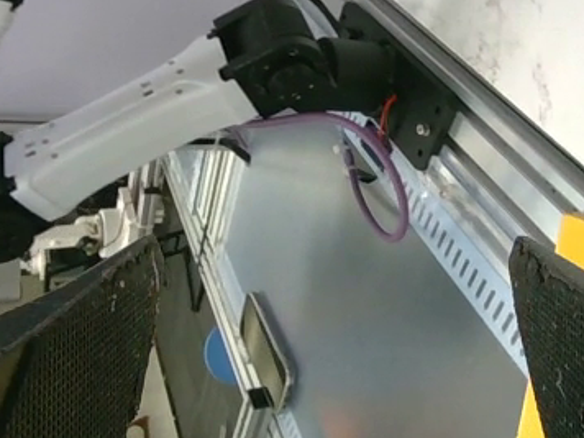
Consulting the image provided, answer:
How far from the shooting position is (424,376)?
53.2 cm

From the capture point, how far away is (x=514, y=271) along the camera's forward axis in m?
0.14

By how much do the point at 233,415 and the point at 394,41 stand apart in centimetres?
306.5

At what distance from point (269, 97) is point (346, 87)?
0.07m

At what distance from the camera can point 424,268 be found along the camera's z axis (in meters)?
0.52

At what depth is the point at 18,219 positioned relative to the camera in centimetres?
51.0

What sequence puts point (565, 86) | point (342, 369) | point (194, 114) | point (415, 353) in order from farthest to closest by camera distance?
1. point (342, 369)
2. point (415, 353)
3. point (194, 114)
4. point (565, 86)

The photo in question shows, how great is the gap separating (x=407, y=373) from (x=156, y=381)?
4.42 m

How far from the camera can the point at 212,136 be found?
0.89 metres

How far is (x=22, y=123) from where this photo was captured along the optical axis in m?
0.81

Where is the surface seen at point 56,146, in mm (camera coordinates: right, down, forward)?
(-178, -56, 499)

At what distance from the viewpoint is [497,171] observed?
1.446ft

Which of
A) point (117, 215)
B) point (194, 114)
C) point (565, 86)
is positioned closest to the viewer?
point (565, 86)

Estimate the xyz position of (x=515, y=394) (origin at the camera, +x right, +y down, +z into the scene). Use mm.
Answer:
(152, 118, 435)

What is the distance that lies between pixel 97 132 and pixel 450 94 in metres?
0.27

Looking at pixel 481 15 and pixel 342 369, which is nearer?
pixel 481 15

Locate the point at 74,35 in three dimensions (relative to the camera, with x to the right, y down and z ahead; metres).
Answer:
(-0.256, -0.218, 0.761)

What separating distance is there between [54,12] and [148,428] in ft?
14.50

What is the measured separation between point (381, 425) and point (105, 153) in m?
0.34

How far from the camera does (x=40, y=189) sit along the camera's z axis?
19.83 inches

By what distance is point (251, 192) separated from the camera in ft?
2.87

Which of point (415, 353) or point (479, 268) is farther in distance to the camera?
point (415, 353)

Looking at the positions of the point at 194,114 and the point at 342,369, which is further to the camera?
the point at 342,369
